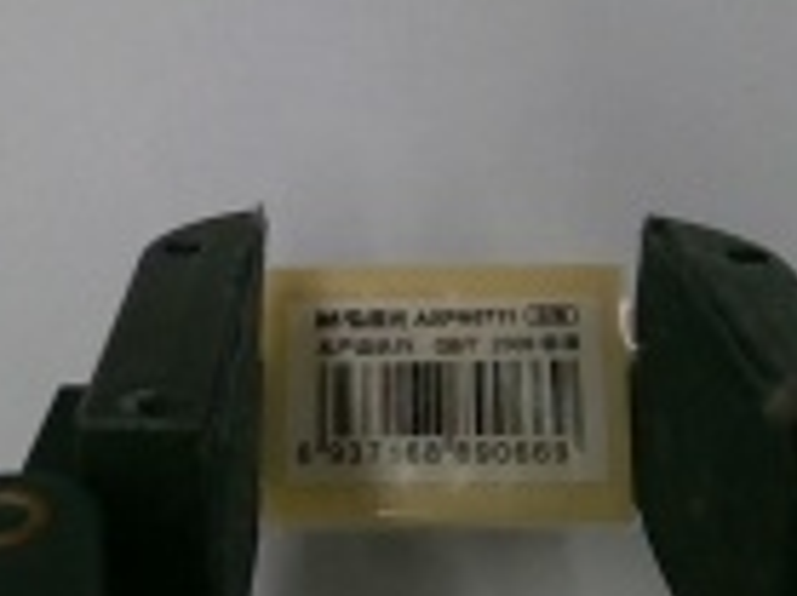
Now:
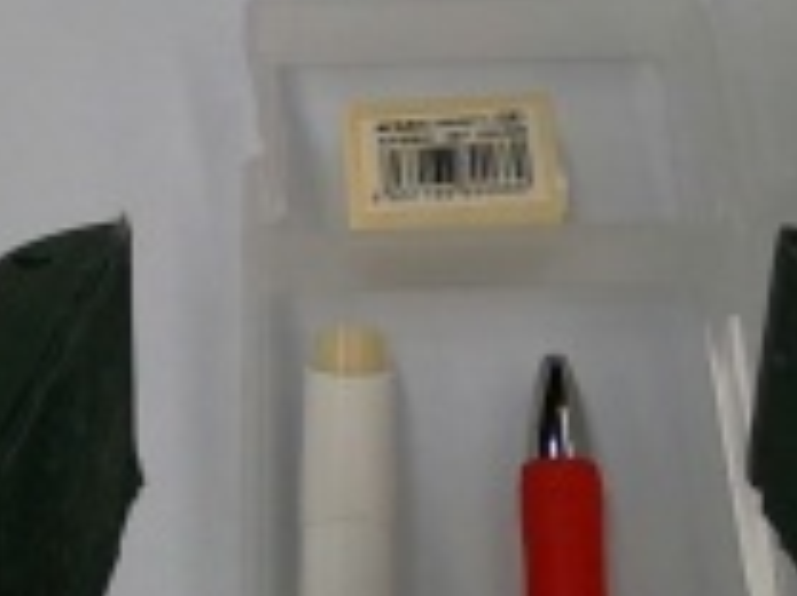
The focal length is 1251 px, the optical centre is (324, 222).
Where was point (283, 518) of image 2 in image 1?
out of view
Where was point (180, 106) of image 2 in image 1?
out of view
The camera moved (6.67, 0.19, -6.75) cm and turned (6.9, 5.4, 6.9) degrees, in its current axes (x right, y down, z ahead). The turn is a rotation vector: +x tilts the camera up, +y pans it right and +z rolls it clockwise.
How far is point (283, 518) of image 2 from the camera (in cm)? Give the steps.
Match in image 1: out of view, so can't triangulate
Depth ≈ 18.0 cm
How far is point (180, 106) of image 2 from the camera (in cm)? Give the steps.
Match in image 1: out of view, so can't triangulate
Depth ≈ 21.0 cm
